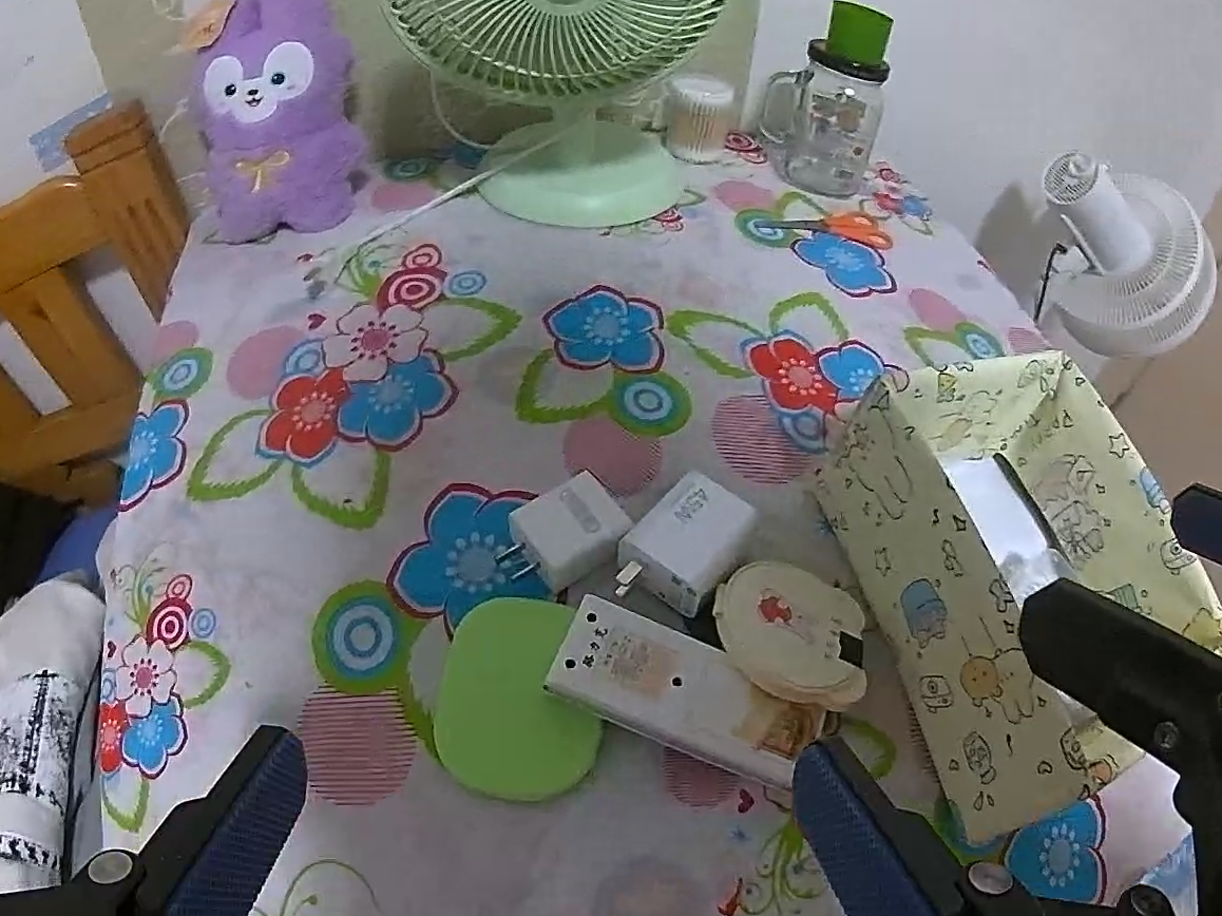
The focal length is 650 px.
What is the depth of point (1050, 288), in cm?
60.8
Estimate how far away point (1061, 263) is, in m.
0.568
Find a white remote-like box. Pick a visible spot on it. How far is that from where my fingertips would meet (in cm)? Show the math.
Where the fingertips would meet: at (543, 723), depth: about 13.1 cm
White remote-like box: at (646, 676), depth: about 26.5 cm
Ahead = object depth - fingertip depth = 26.5 - 13.1 = 13.4 cm
Right of the fingertips: about 4.3 cm
Down from the fingertips: about 1.6 cm
Distance = sqrt(ahead^2 + right^2 + down^2) = sqrt(13.4^2 + 4.3^2 + 1.6^2) = 14.2 cm
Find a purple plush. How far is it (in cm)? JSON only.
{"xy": [271, 81], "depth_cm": 35.8}
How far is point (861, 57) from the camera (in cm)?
36.5
